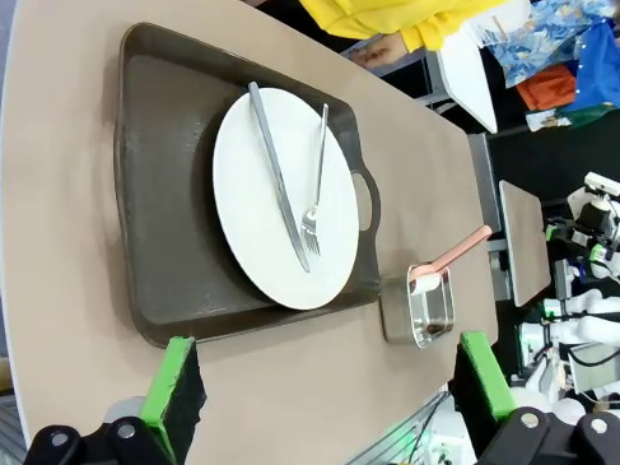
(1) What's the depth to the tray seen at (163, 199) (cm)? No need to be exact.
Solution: 40cm
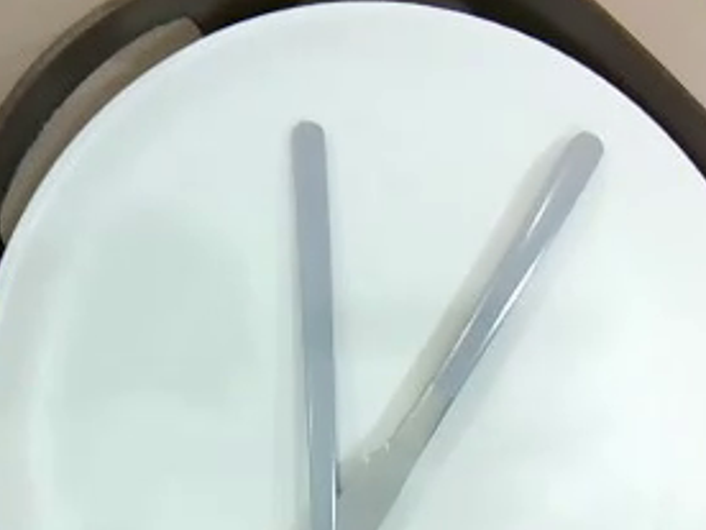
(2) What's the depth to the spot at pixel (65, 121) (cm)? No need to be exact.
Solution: 25cm
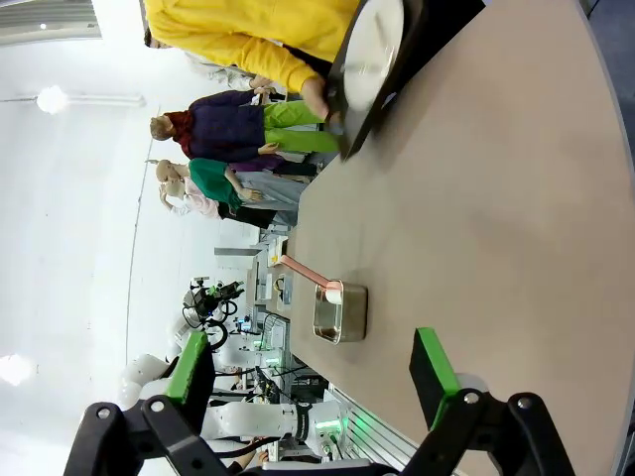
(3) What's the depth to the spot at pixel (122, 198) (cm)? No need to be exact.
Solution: 398cm
